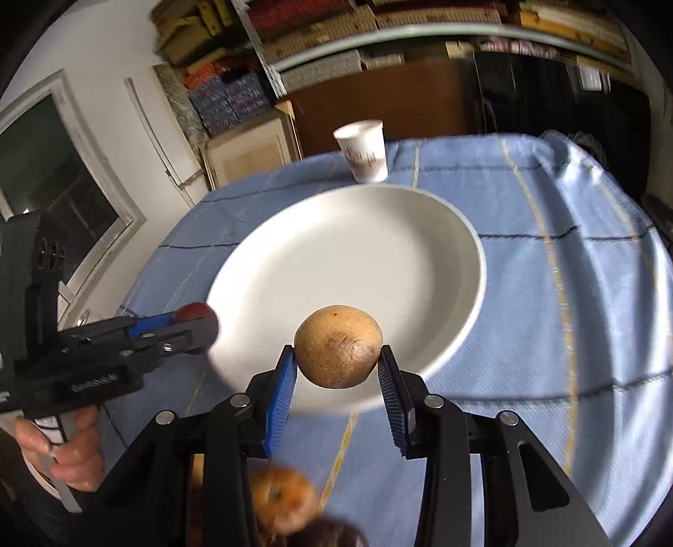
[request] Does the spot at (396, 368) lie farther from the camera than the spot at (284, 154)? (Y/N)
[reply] N.
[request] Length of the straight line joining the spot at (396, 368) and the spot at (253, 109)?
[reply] 60.2 inches.
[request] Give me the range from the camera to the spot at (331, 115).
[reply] 39.5 inches.
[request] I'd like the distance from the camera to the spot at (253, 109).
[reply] 44.3 inches.
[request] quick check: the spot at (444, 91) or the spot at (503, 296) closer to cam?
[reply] The spot at (503, 296).
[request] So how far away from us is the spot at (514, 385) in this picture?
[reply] 5.3 inches.
